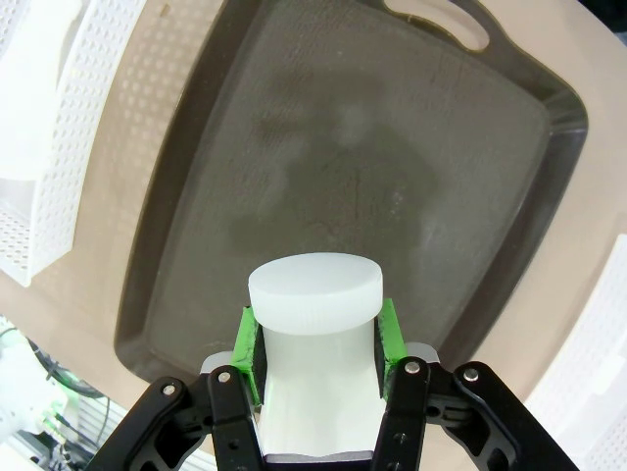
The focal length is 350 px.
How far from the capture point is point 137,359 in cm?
30.3

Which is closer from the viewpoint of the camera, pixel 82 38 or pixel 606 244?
pixel 82 38

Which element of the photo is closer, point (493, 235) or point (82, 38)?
point (82, 38)

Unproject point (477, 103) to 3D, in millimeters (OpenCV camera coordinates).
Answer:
(121, -105, 230)

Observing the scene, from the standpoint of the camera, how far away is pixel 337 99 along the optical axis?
23.9 centimetres

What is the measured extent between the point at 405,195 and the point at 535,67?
14.2cm

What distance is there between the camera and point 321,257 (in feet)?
0.511

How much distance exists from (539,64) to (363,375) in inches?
9.42

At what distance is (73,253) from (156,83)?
7.24 inches

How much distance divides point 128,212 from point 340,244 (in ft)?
0.599

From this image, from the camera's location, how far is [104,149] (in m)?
0.266

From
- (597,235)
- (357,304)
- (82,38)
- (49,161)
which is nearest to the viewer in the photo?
(357,304)

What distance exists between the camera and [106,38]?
205 mm

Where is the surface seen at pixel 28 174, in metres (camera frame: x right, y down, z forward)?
(-0.294, -0.073, 0.277)

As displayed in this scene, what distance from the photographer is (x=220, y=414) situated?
0.087 metres

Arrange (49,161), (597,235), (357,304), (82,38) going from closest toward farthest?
(357,304)
(82,38)
(49,161)
(597,235)

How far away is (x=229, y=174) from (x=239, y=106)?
0.170ft

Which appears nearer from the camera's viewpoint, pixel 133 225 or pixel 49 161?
pixel 49 161

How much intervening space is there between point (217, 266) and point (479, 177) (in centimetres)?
21.8

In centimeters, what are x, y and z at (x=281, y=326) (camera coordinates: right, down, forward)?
(-1.1, 2.8, 12.1)

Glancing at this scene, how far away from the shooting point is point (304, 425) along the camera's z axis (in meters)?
0.129

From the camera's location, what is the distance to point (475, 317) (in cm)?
26.9

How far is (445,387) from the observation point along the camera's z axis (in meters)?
0.098
